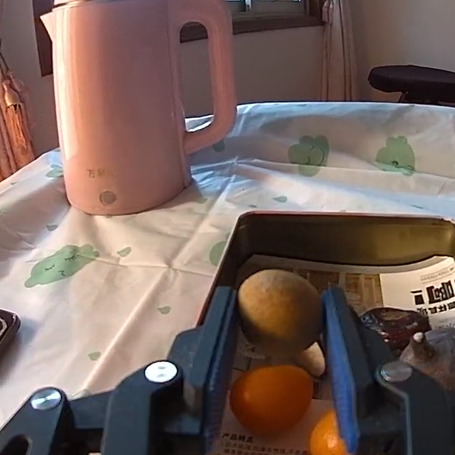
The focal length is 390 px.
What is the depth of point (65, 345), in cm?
20.4
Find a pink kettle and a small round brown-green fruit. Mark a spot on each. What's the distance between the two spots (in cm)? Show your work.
Pink kettle: at (126, 147), depth ≈ 33.2 cm
Small round brown-green fruit: at (277, 304), depth ≈ 10.5 cm
Difference across the image ≈ 15.9 cm
Depth difference = 33.2 − 10.5 = 22.7 cm
Distance = √(difference across the image² + depth difference²) = √(15.9² + 22.7²) = 27.7 cm
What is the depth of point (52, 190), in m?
0.363
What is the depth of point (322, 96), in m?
2.384
